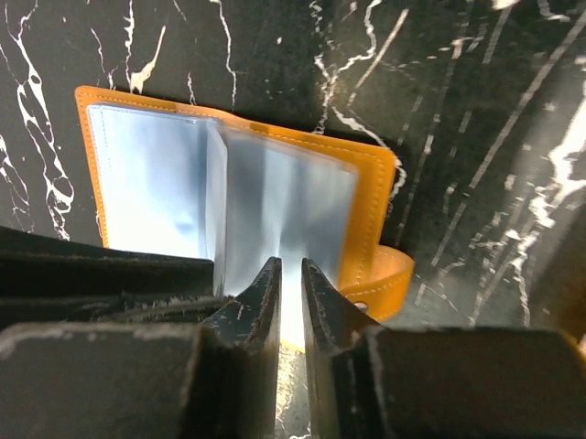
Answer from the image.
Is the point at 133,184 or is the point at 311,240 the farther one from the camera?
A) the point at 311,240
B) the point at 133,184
B
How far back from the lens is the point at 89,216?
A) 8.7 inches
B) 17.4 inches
A
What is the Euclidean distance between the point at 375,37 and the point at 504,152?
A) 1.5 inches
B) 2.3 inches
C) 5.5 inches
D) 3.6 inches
B
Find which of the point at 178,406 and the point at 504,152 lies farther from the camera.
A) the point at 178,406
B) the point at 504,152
B
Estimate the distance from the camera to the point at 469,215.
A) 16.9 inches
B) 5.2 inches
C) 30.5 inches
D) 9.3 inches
B
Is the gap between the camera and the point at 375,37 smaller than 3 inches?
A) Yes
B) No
B
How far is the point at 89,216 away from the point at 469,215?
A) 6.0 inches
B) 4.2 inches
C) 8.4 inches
C
